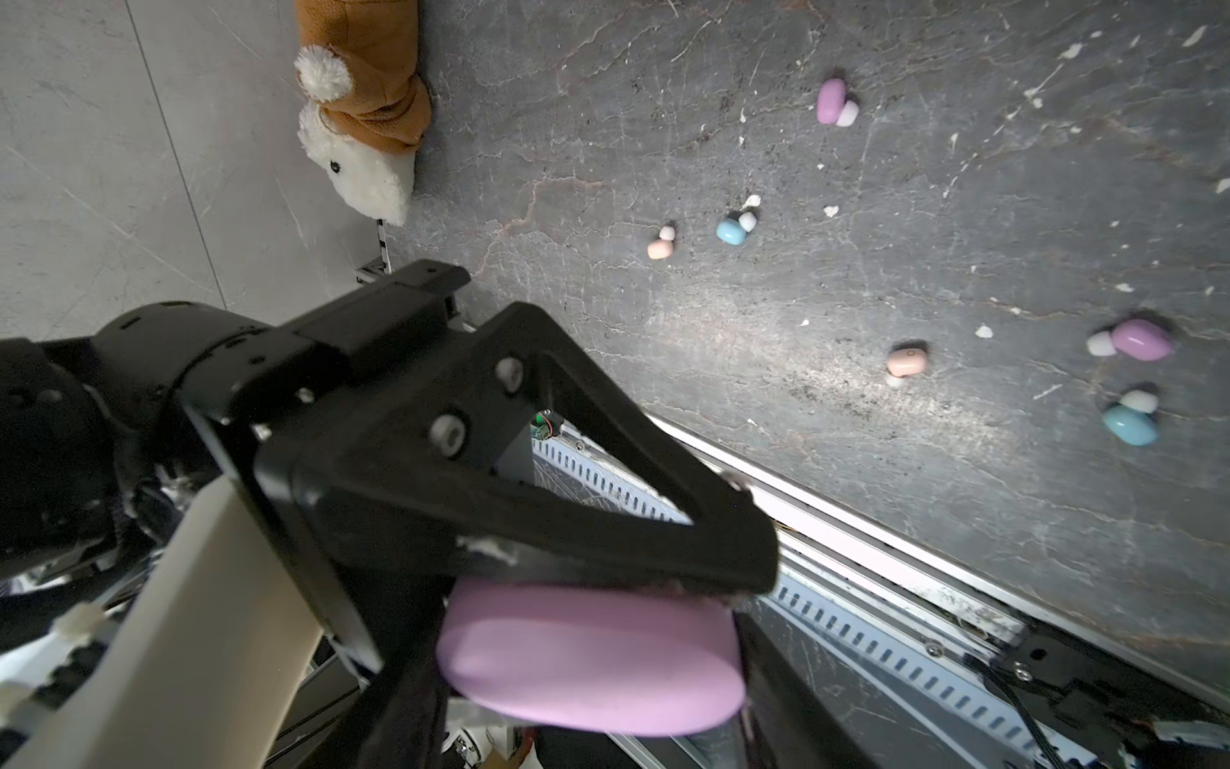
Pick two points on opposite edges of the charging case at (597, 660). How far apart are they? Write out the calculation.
Real size ≈ 5.4 cm
Edge pixels: (437, 648), (741, 672)
Size in pixels = √((741 - 437)² + (672 - 648)²) = 305 px
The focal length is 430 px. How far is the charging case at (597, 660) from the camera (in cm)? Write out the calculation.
Distance from the camera = focal length × real size / size in pixels = 430 × 5.4 / 305 = 7.6 cm
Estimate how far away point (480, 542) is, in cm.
7.4
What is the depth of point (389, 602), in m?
0.096
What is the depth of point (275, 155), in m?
0.535
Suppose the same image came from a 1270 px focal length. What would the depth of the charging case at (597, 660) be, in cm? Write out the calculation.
Distance from the camera = focal length × real size / size in pixels = 1270 × 5.4 / 305 = 22.5 cm
